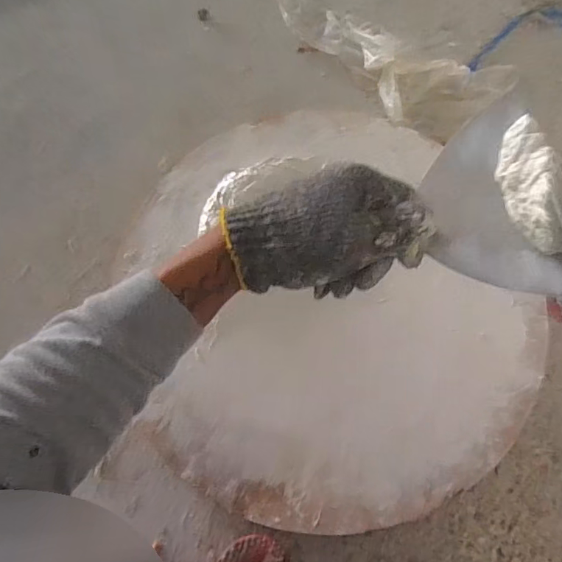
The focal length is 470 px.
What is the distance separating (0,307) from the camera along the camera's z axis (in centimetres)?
67.8

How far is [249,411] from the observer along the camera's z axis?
595 millimetres

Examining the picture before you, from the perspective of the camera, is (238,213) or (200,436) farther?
(200,436)

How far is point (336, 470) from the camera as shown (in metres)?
0.572

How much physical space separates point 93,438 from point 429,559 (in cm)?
46.7

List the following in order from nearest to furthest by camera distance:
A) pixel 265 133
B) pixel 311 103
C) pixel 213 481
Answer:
1. pixel 213 481
2. pixel 265 133
3. pixel 311 103

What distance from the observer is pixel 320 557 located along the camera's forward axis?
555 mm

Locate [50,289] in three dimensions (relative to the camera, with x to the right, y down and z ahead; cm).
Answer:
(-32.4, 1.3, 68.8)

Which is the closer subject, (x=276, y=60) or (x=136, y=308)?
(x=136, y=308)

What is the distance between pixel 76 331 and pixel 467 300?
51.2cm

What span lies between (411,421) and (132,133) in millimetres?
620

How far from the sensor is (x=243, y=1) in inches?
33.91

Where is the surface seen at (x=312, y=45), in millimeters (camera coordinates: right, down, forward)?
(59, -416, 832)

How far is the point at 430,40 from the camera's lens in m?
0.865

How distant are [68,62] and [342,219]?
0.721 metres

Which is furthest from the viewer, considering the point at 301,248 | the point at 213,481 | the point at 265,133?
the point at 265,133

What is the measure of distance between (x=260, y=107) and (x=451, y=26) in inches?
15.63

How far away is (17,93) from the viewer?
30.54 inches

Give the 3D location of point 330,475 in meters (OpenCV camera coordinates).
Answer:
(0.063, 0.241, 0.569)

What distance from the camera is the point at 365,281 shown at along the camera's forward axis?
32.7cm

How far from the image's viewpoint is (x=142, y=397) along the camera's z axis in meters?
0.309

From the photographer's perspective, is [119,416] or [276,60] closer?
[119,416]

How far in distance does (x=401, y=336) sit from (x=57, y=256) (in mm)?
504
